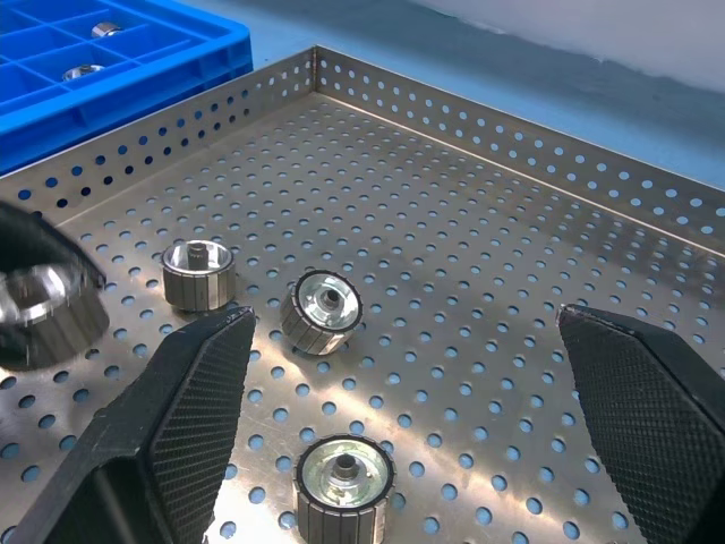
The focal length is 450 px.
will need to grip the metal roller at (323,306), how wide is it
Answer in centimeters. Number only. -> 3.7
